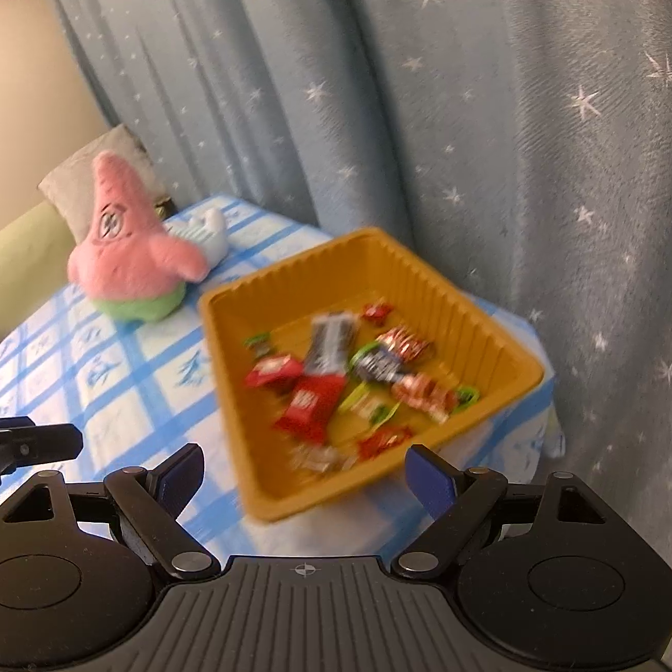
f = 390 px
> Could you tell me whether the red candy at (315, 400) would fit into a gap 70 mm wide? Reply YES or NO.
YES
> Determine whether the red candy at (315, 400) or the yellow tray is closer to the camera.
the red candy
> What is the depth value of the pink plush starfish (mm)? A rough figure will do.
442 mm
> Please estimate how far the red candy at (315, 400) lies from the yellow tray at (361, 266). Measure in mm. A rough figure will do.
184 mm
